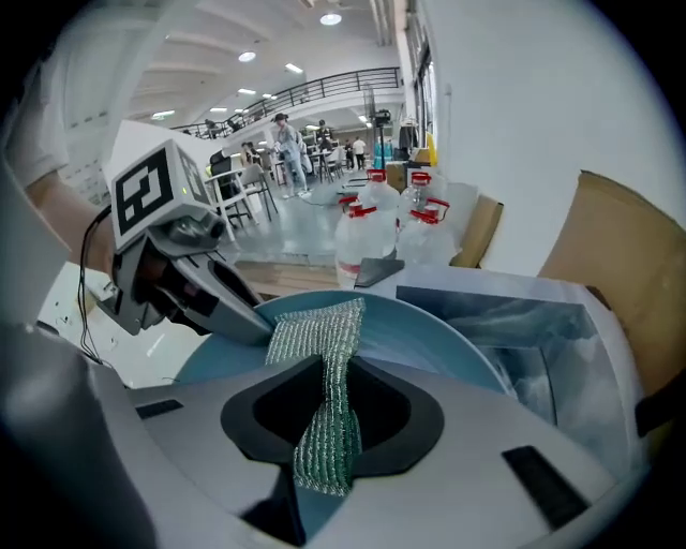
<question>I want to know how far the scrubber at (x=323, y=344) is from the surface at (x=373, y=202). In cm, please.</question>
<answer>As the crow flies, the scrubber at (x=323, y=344) to the surface at (x=373, y=202) is 93.1 centimeters.</answer>
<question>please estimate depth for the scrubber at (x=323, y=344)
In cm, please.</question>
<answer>The camera sees the scrubber at (x=323, y=344) at a depth of 11.2 centimeters.</answer>
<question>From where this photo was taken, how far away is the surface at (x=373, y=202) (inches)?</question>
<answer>The camera is separated from the surface at (x=373, y=202) by 34.9 inches.</answer>
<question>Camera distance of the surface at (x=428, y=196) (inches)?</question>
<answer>Looking through the camera, the surface at (x=428, y=196) is about 31.4 inches away.</answer>
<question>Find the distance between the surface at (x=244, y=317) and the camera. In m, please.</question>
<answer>In camera coordinates, the surface at (x=244, y=317) has a depth of 0.113 meters.</answer>
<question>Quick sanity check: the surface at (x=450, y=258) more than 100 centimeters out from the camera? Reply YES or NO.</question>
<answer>NO</answer>
